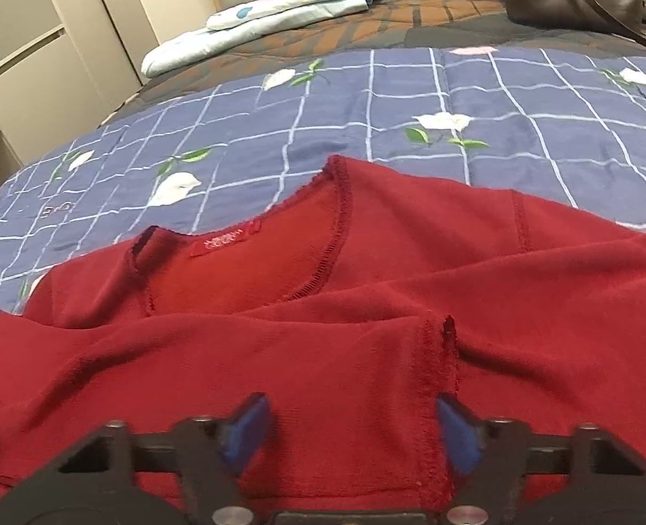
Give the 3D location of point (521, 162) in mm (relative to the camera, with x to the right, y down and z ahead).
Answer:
(135, -73, 246)

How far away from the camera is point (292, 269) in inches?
9.15

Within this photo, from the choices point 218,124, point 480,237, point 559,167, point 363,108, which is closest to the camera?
point 480,237

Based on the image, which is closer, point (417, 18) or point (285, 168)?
point (285, 168)

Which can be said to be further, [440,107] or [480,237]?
[440,107]

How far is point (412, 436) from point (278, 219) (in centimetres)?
16.8

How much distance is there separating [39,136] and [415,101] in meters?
1.291

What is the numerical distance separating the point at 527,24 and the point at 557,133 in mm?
534

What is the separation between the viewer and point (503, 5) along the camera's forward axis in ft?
2.421

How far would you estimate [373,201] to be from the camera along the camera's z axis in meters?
0.229

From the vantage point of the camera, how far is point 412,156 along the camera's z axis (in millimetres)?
278

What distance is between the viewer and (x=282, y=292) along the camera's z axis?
0.225 m

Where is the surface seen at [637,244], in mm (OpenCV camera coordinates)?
(161, -14, 159)

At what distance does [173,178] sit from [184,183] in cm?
2.1

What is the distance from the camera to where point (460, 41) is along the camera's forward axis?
0.571 m

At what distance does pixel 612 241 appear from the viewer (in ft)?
0.541

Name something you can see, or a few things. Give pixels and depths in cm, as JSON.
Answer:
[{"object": "red sweater", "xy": [532, 322], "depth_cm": 16.1}, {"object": "blue quilt", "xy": [532, 97], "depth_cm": 30.6}]

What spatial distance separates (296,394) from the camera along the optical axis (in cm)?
16.4
